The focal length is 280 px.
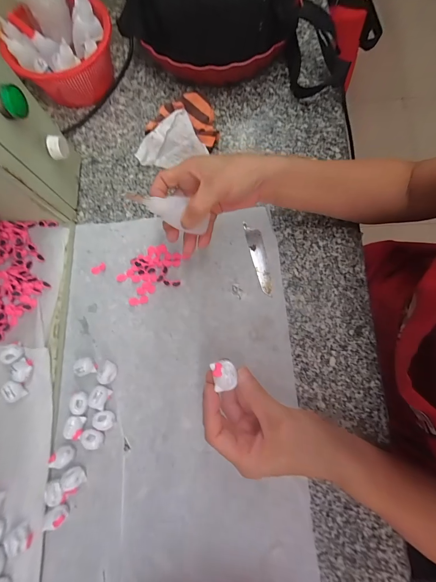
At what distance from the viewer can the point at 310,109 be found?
423 mm

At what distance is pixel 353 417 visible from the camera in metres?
0.331

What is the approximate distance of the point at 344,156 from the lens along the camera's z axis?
1.341 ft

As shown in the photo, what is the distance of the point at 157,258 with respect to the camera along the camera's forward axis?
0.378m

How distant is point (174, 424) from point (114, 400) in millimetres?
80

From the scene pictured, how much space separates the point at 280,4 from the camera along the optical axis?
371mm

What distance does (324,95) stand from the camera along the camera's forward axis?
42.6cm

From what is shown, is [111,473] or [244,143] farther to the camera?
[244,143]

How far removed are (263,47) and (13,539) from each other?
0.688 metres

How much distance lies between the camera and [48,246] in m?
0.371

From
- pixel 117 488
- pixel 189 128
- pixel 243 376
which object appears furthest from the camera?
pixel 189 128

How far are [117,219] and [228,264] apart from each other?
0.568 feet

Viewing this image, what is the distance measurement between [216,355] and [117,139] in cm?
35.5

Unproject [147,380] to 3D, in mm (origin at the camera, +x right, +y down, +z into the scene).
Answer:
(-87, 111, 348)

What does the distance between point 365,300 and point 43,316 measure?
0.409m

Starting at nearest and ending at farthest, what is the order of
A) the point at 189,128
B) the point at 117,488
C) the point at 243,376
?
1. the point at 243,376
2. the point at 117,488
3. the point at 189,128

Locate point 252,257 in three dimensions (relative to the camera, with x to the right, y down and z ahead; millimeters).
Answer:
(47, -45, 378)

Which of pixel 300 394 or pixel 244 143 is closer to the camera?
pixel 300 394

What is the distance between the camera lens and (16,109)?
27.2cm

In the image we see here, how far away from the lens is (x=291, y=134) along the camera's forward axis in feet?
1.363

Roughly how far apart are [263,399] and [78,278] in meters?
0.288

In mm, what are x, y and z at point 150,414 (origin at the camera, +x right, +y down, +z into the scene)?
(-83, 150, 342)

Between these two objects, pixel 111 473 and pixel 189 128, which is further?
pixel 189 128
